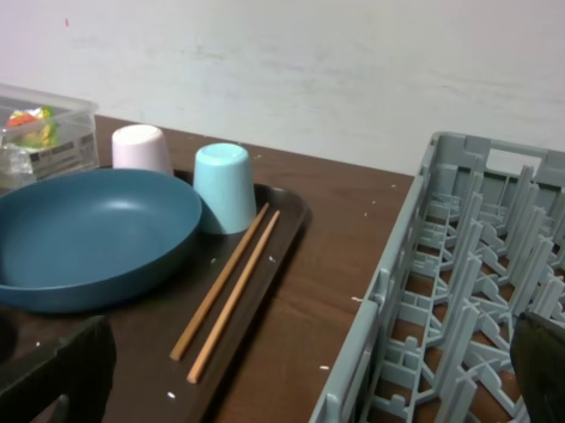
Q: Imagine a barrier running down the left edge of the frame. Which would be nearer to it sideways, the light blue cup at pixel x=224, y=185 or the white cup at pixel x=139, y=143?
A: The white cup.
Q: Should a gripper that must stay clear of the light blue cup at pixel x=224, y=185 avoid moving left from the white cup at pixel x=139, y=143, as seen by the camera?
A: No.
